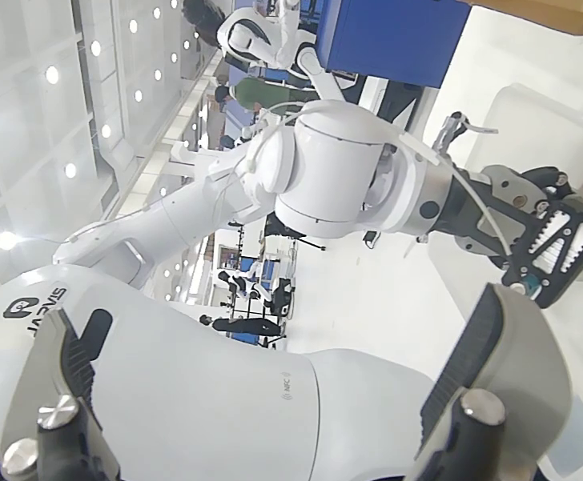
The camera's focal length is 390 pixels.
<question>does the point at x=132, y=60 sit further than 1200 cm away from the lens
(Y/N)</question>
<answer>N.</answer>
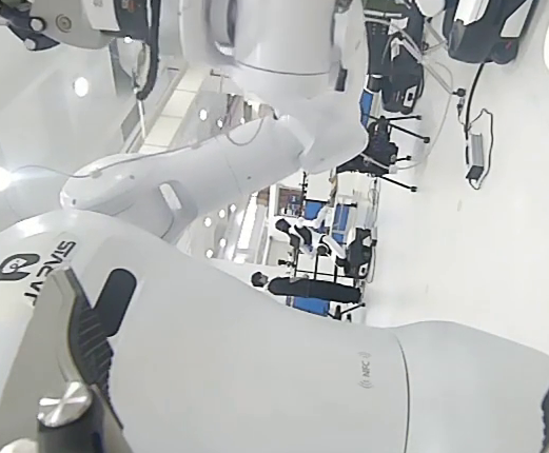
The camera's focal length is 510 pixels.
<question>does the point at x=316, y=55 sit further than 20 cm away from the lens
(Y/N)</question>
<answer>Y.</answer>
